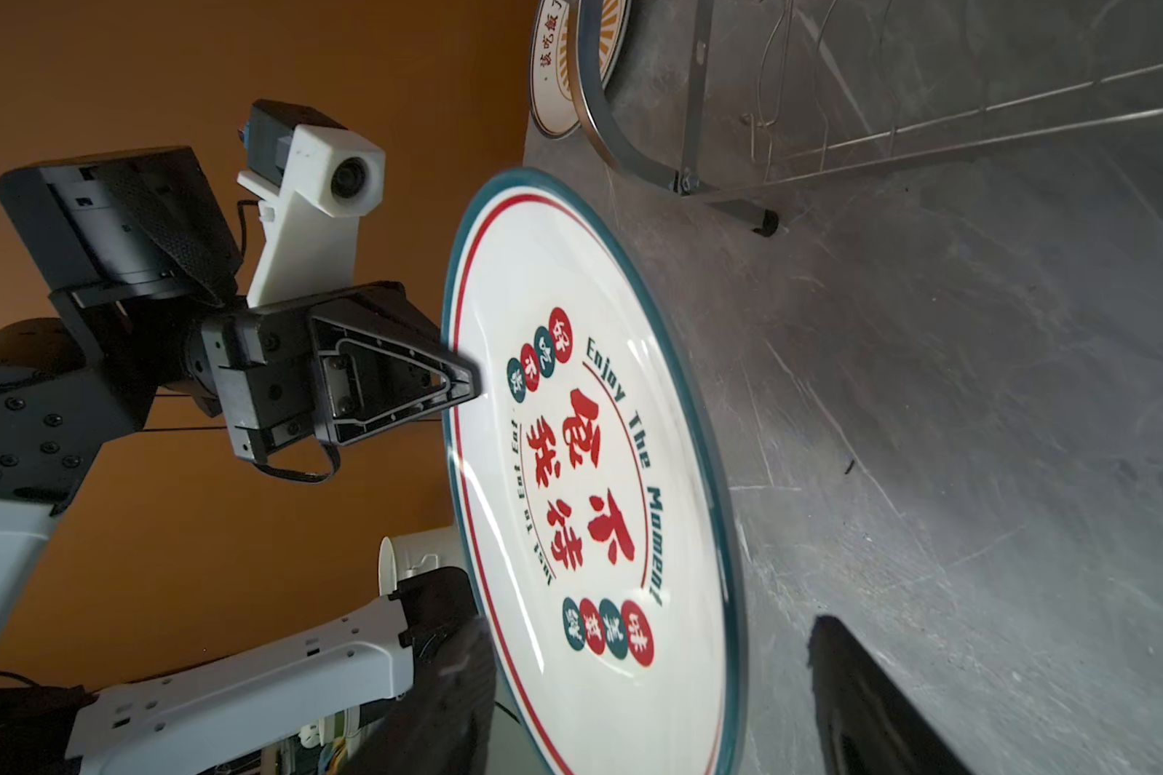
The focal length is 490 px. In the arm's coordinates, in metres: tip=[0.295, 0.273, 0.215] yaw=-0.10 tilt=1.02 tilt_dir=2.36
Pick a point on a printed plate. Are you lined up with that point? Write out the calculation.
Printed plate: at (589, 482)
Where the gripper would land if lowered vertically: (726, 611)
Error right in the picture ≈ -0.069 m
Error up in the picture ≈ 0.019 m
Picture right, in the arm's axes = (cos(yaw), sin(yaw)) = (cos(-0.10), sin(-0.10)) = (0.995, -0.100)
Picture up, in the arm's axes = (-sin(yaw), cos(yaw)) = (0.100, 0.995)
Move = error right × picture right + error up × picture up = -0.069 × (0.995, -0.100) + 0.019 × (0.100, 0.995) = (-0.067, 0.026) m
New position = tip + move = (0.295, 0.273) + (-0.067, 0.026) = (0.228, 0.299) m
Distance to move = √((-0.067)² + 0.026²) = 0.072 m
Lined up (within 0.02 m)? 0.072 ≥ 0.02, so no
